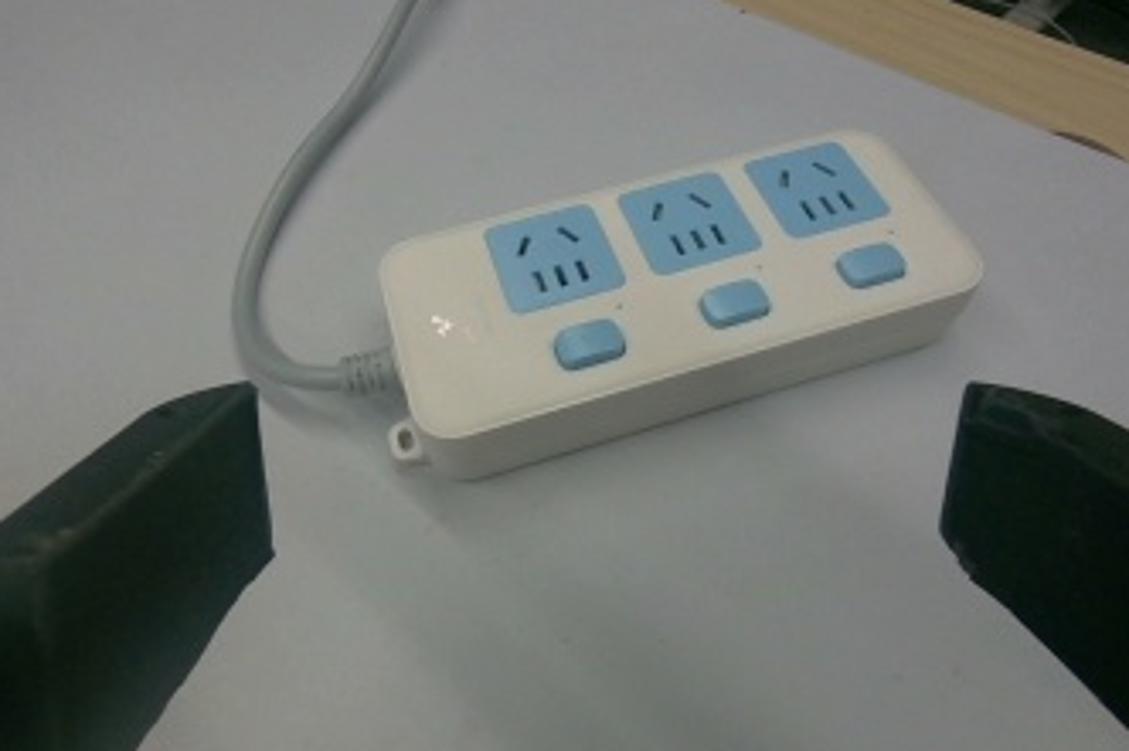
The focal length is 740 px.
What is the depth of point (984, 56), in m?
0.33
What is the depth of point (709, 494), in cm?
20.6
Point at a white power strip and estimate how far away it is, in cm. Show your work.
Pixel: (617, 307)
Opposite edges: (398, 370), (950, 223)
Size in the image = sqrt((950 - 398)^2 + (370 - 223)^2) = 571 px
Actual size ≈ 16.4 cm
Depth = focal length * actual size / size in the image = 740 * 16.4 / 571 = 21.3 cm
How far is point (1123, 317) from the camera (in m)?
0.23
